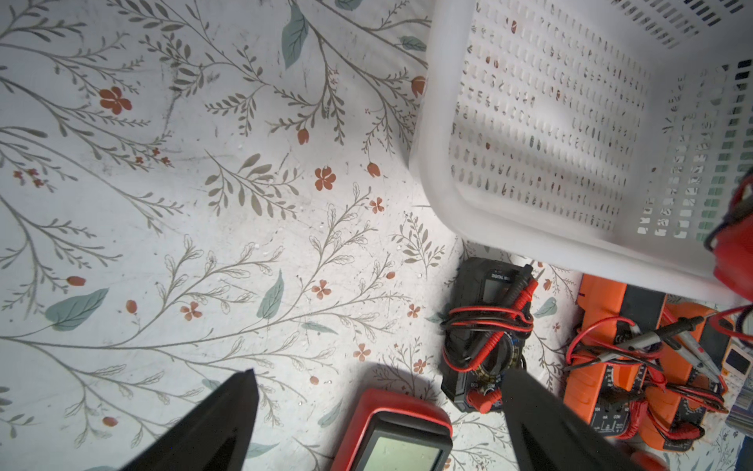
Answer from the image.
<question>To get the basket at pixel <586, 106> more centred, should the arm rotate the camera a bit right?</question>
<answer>Yes.</answer>
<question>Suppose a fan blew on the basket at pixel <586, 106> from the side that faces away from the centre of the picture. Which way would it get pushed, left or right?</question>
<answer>Left.</answer>
